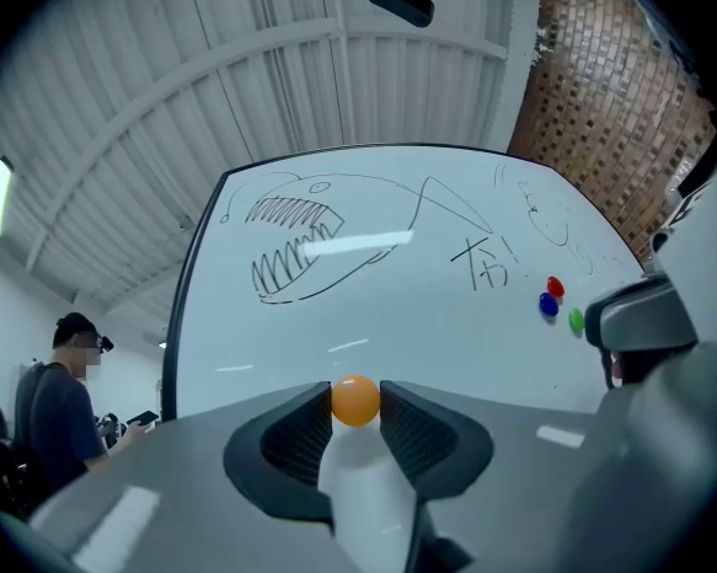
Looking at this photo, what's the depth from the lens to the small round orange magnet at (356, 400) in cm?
The small round orange magnet at (356, 400) has a depth from the camera of 10.5 cm.
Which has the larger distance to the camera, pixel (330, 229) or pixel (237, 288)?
Of the pair pixel (330, 229) and pixel (237, 288), the one farther out is pixel (330, 229).
